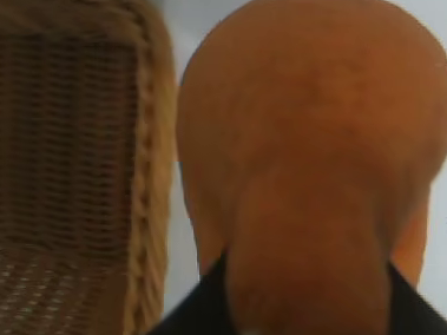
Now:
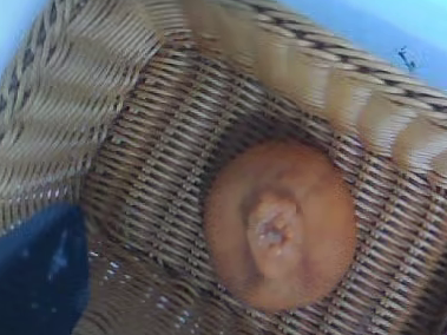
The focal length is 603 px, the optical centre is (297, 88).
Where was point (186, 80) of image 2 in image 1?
out of view
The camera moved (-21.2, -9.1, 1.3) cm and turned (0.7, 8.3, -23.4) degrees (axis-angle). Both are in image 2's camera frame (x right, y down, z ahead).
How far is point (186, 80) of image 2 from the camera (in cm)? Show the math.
Match in image 1: out of view, so can't triangulate
Depth by eye ≈ 29.2 cm
